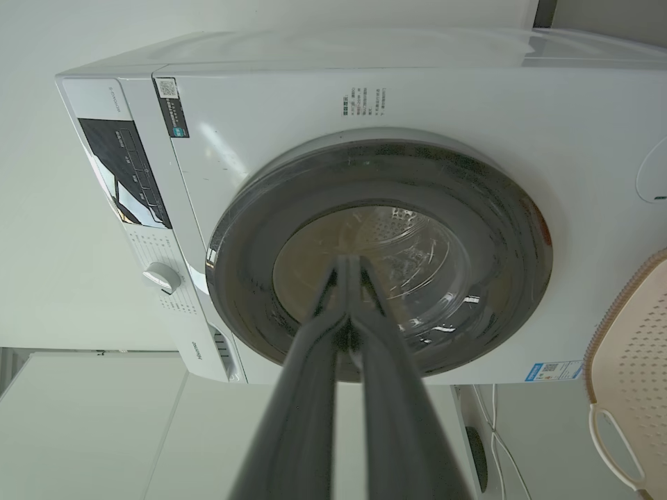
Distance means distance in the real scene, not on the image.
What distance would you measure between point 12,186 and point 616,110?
1711 mm

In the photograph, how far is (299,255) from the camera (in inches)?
20.82

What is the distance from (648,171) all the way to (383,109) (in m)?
0.358

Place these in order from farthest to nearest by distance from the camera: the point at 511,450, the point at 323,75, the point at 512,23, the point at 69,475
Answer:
the point at 69,475, the point at 511,450, the point at 512,23, the point at 323,75

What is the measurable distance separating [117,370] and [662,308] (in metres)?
2.167

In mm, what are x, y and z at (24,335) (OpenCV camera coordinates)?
(-1647, 454, 1818)

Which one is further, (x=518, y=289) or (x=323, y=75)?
(x=518, y=289)

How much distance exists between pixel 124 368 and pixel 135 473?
60.8 cm

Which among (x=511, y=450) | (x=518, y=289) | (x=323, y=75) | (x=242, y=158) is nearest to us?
(x=323, y=75)

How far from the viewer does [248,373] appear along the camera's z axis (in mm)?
698

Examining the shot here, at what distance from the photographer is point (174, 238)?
1.649 ft

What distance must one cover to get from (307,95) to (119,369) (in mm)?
1979

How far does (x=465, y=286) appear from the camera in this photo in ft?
1.752

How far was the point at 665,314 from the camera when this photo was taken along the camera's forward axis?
44.5cm

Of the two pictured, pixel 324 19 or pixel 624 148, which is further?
pixel 324 19

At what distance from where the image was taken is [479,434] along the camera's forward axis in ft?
4.427

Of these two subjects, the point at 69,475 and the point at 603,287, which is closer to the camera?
the point at 603,287

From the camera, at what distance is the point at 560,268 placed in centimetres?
51.5

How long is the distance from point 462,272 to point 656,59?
0.359 metres

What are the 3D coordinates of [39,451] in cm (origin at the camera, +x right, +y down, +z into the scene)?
(-130.1, 88.9, 149.0)

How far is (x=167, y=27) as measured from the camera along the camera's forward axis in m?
0.885

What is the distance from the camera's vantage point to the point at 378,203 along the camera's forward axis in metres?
0.422

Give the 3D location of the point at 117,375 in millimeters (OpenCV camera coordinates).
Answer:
(-1122, 652, 1792)
